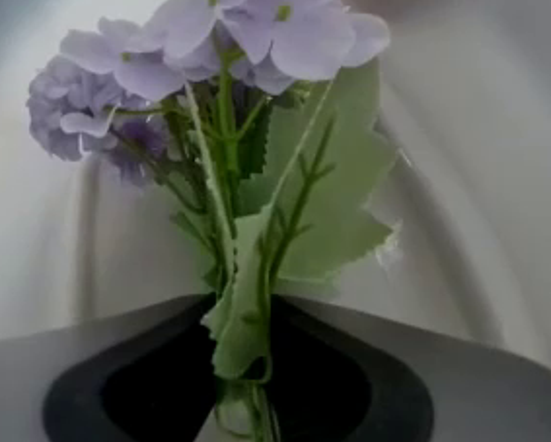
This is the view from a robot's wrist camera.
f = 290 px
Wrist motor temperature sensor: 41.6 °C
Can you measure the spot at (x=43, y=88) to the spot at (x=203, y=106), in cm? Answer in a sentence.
The direct distance between the spot at (x=43, y=88) and the spot at (x=203, y=106) works out to 7.1 centimetres.
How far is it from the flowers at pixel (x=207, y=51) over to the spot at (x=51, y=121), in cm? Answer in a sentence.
The flowers at pixel (x=207, y=51) and the spot at (x=51, y=121) are 7.2 centimetres apart.
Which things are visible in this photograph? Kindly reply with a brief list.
Pale purple flowers, green leaves and stems, dark gripper fingers
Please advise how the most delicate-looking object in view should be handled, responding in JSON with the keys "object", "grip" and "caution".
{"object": "bunch of pale purple flowers", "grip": "hold gently by the stems", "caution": "avoid crushing the petals or bending the leaves"}
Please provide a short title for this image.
Lilac Blooms at the Gripper
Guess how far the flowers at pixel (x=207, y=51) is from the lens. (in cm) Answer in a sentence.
Seen from the camera, the flowers at pixel (x=207, y=51) lie at a depth of 8.2 centimetres.
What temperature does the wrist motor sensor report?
The wrist motor sensor reports a temperature of 41.6 °C.
